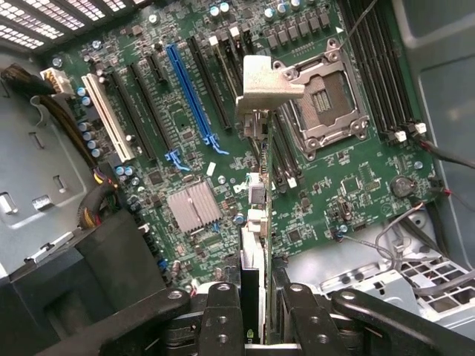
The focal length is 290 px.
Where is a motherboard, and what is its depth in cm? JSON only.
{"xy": [154, 79], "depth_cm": 28.0}
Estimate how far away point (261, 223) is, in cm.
14.7
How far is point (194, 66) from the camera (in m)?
0.278
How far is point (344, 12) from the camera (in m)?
0.271
